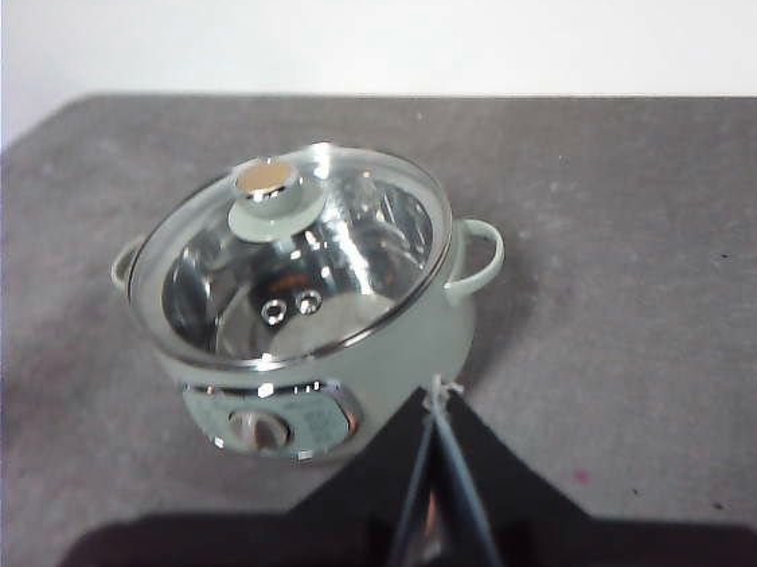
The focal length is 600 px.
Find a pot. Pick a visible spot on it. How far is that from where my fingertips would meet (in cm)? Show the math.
Where the fingertips would meet: pixel (440, 400), depth ≈ 13.4 cm
Pot: pixel (330, 352), depth ≈ 36.8 cm
Forward = object depth - fingertip depth = 36.8 - 13.4 = 23.4 cm
Right of the fingertips ≈ -6.7 cm
Down from the fingertips ≈ 1.6 cm
Straight-line distance = sqrt(forward^2 + right^2 + down^2) = sqrt(23.4^2 + (-6.7)^2 + 1.6^2) = 24.4 cm
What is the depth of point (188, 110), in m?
0.903
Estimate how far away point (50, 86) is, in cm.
103.3
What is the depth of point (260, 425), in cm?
38.9
